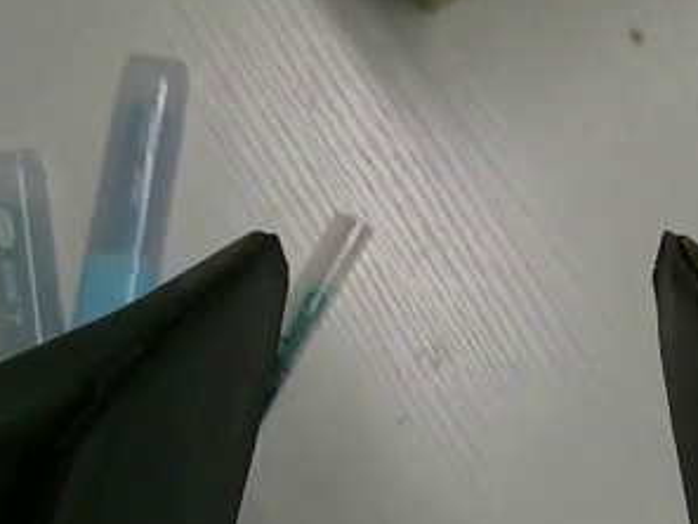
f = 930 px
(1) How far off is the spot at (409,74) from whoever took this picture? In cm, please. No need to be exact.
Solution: 36 cm, roughly.
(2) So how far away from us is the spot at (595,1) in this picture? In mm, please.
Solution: About 366 mm.
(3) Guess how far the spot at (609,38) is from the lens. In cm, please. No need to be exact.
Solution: 36 cm from the camera.
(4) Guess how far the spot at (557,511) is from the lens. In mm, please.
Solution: Looks like 344 mm.
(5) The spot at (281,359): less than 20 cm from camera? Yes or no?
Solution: no
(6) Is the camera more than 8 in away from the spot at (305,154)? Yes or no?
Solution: yes
